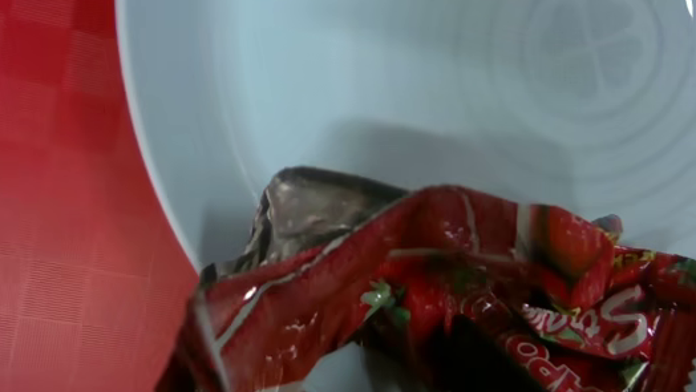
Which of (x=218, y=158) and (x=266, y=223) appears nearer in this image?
(x=266, y=223)

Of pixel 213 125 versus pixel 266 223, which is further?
pixel 213 125

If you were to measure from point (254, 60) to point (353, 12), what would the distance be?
26mm

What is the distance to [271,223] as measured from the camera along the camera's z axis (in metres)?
0.074

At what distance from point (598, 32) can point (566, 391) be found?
0.287 feet

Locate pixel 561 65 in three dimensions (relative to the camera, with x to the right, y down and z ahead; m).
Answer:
(0.055, -0.034, 0.108)

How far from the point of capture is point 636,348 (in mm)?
81

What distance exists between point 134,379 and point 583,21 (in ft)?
0.463

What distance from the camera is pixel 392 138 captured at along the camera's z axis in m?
0.105

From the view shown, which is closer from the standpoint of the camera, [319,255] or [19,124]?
[319,255]

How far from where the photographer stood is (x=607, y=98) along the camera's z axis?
11.1 centimetres

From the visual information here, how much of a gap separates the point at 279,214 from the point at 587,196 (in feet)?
0.279

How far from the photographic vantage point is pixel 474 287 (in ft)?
0.267

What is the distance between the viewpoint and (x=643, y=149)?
0.373ft

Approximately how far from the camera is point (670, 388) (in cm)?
8.1

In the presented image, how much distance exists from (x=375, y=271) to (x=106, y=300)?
6.6 cm

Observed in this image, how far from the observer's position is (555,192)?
0.112 m

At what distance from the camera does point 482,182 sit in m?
0.109

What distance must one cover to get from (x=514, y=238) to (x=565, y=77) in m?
0.054

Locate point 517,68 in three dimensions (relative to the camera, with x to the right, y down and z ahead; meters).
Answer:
(0.043, -0.032, 0.107)

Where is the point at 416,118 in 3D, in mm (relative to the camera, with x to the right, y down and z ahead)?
(17, -19, 105)
